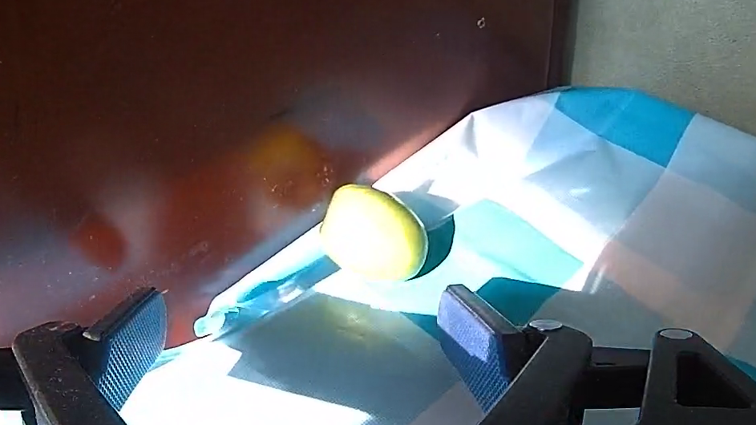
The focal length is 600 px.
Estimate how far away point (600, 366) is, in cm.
8.9
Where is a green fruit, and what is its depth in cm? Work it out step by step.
Position in the image: (371, 234)
Edge pixels: (359, 274), (392, 196)
Size in pixels = sqrt((392 - 359)**2 + (274 - 196)**2) = 85 px
True size ~ 2.7 cm
Distance from the camera = focal length * true size / size in pixels = 600 * 2.7 / 85 = 19.1 cm
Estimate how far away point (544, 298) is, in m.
0.169
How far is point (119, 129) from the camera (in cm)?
14.5
